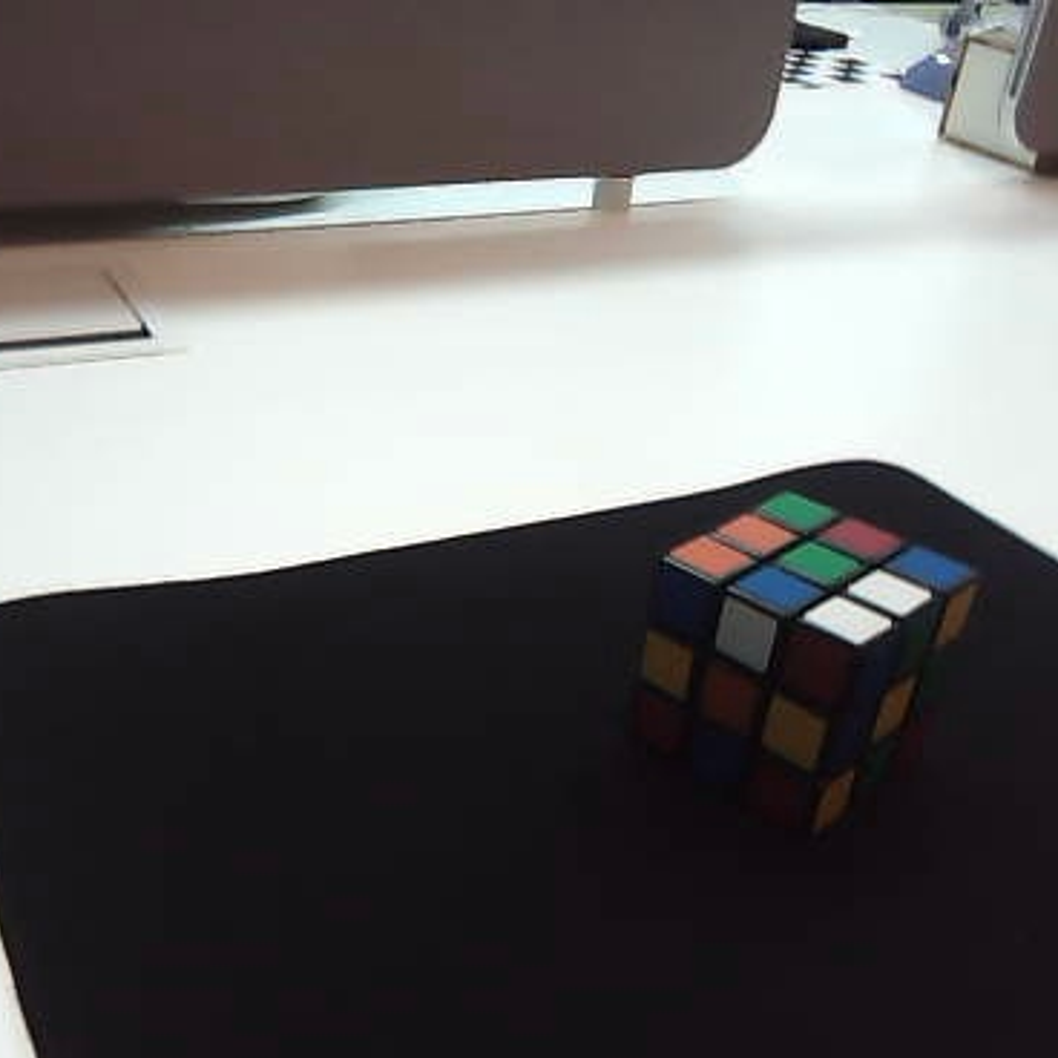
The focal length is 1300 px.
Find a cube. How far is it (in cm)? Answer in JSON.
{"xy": [803, 625], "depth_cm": 29.9}
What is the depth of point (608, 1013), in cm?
27.6
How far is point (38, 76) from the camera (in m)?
0.616
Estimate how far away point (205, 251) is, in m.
0.679
